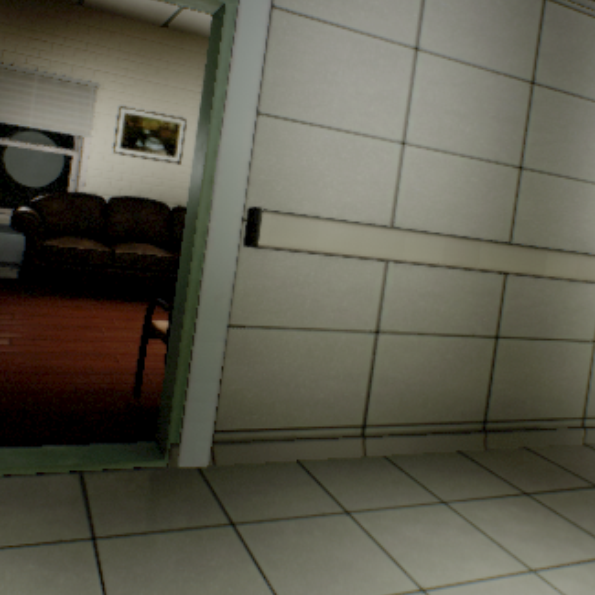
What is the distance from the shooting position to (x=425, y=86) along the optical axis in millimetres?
2930

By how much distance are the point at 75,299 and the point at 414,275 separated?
422 centimetres

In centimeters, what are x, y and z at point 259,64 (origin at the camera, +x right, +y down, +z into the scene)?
(-17, -105, 251)

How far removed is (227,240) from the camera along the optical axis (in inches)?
103

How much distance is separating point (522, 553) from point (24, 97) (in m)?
6.55

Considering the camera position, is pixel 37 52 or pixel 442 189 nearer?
pixel 442 189

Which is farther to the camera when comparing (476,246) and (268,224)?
(476,246)

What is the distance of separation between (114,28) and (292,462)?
596cm

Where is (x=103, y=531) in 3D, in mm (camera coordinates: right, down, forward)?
(-678, 797, 2157)

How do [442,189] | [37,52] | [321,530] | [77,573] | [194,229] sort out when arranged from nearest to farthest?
[77,573], [321,530], [194,229], [442,189], [37,52]

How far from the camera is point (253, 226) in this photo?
2626 millimetres

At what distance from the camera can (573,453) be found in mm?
3672

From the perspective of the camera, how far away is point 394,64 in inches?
111

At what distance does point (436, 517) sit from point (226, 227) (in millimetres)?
1523

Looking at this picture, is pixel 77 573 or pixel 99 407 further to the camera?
pixel 99 407

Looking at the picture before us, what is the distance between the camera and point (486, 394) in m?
3.47

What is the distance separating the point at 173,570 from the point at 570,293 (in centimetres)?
277

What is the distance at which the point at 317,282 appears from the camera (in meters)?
2.87

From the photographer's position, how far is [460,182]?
10.3 feet

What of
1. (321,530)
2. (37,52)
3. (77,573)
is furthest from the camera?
(37,52)

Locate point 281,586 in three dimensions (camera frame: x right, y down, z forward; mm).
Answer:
(-55, 904, 2013)

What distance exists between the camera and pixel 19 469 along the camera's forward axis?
2452 millimetres

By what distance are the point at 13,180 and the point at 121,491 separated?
18.0 feet
